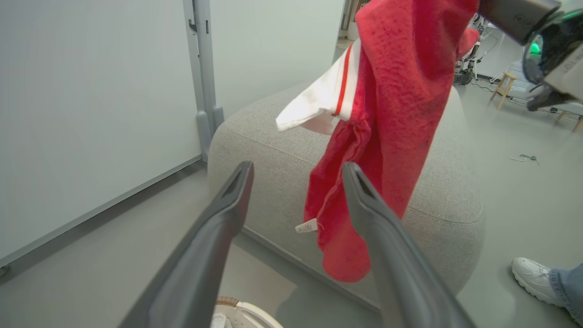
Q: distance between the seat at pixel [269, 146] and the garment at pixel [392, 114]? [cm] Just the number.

29.4

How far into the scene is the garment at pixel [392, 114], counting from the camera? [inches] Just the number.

6.1

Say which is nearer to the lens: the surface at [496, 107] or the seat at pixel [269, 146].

seat at pixel [269, 146]

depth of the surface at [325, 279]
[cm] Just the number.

47.5

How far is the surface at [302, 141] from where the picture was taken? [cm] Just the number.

42.1

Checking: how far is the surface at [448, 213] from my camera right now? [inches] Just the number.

12.8

